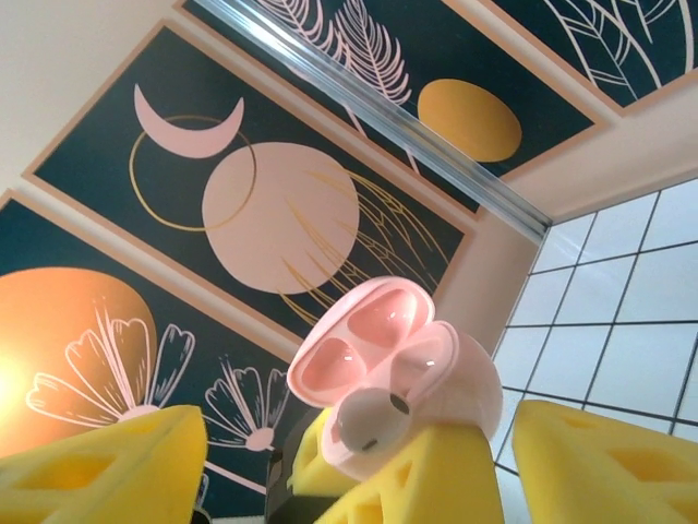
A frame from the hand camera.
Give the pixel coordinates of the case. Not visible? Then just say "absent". (458, 377)
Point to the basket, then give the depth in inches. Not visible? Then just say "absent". absent
